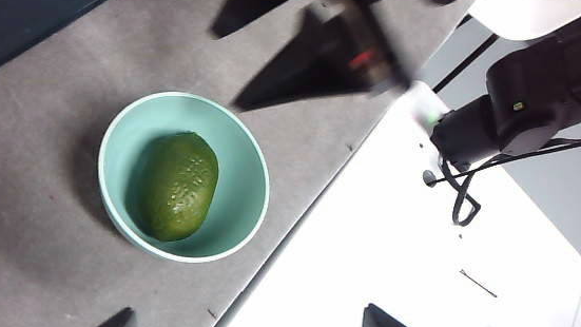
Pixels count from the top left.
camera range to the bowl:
0.355 m
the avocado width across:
0.049 m
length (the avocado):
0.080 m
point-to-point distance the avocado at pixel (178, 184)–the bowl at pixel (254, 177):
0.062 m
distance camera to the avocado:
0.321 m
